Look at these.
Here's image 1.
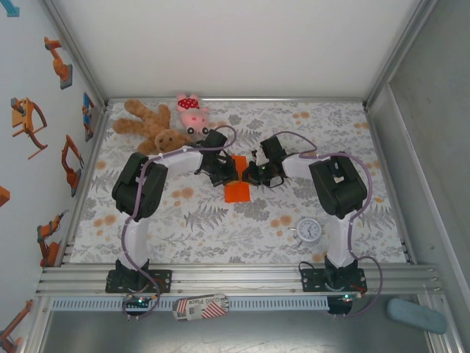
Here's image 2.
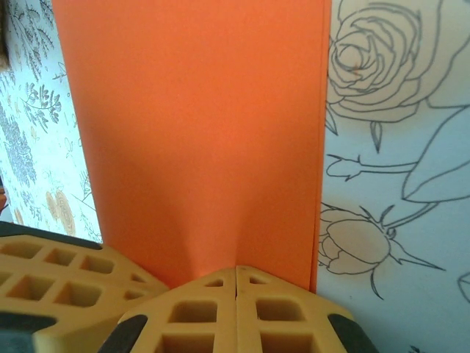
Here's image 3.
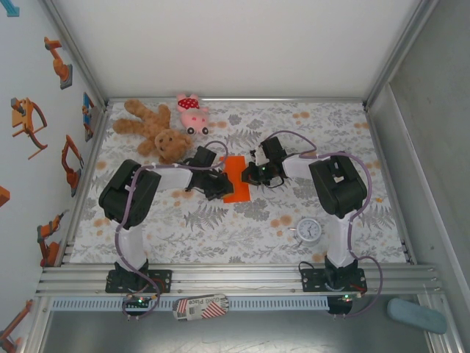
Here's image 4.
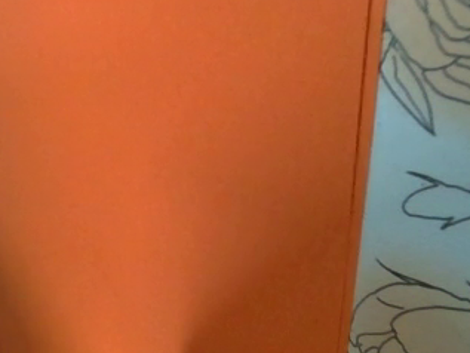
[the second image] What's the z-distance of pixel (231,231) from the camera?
~8.8 centimeters
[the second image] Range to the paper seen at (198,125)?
~8.4 centimeters
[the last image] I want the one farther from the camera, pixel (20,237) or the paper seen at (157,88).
pixel (20,237)
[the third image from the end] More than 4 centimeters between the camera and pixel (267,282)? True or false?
true
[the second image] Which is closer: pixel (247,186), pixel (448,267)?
pixel (448,267)
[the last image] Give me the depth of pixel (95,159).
~9.7 centimeters
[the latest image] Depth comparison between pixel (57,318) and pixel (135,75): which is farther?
pixel (57,318)
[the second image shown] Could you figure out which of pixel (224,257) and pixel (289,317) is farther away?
pixel (224,257)
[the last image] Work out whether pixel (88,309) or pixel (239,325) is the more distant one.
pixel (88,309)
